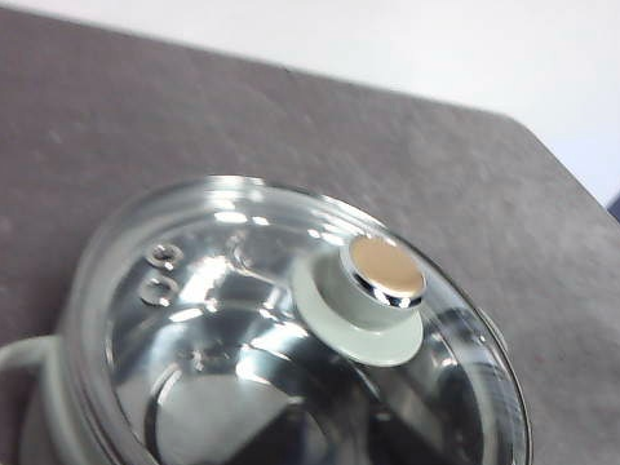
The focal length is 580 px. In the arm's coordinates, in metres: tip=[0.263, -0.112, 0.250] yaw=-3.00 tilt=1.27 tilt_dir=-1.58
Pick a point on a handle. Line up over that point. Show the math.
Handle: at (27, 353)
Going straight down, the gripper lands at: (320, 442)
Error right in the picture ≈ -0.089 m
Error up in the picture ≈ 0.091 m
Picture right, in the arm's axes = (cos(yaw), sin(yaw)) = (cos(-3.00), sin(-3.00)) = (-0.990, -0.141)
Picture up, in the arm's axes = (-sin(yaw), cos(yaw)) = (0.141, -0.990)
Move = error right × picture right + error up × picture up = -0.089 × (-0.990, -0.141) + 0.091 × (0.141, -0.990) = (0.101, -0.078) m
Target = tip + move = (0.263, -0.112) + (0.101, -0.078) = (0.364, -0.190) m
Distance to move = √(0.101² + (-0.078)²) = 0.128 m
Lined up to begin with (within 0.02 m)? 0.128 ≥ 0.02, so no
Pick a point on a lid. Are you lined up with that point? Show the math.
Lid: at (234, 299)
Going straight down, the gripper lands at: (320, 442)
Error right in the picture ≈ -0.007 m
Error up in the picture ≈ 0.188 m
Picture right, in the arm's axes = (cos(yaw), sin(yaw)) = (cos(-3.00), sin(-3.00)) = (-0.990, -0.141)
Picture up, in the arm's axes = (-sin(yaw), cos(yaw)) = (0.141, -0.990)
Move = error right × picture right + error up × picture up = -0.007 × (-0.990, -0.141) + 0.188 × (0.141, -0.990) = (0.033, -0.185) m
Target = tip + move = (0.263, -0.112) + (0.033, -0.185) = (0.296, -0.297) m
Distance to move = √(0.033² + (-0.185)²) = 0.188 m
Lined up (within 0.02 m)? 0.188 ≥ 0.02, so no
